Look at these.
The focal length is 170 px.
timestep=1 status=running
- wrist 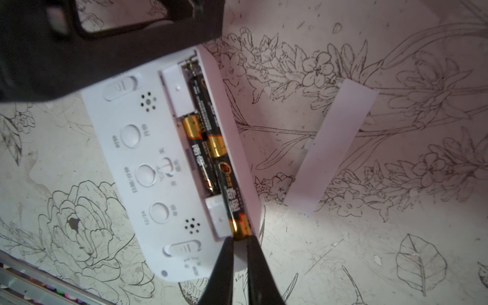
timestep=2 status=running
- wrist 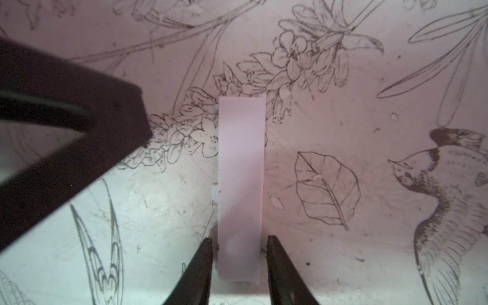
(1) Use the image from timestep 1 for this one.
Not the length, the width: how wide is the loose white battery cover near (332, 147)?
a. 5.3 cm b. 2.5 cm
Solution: b.
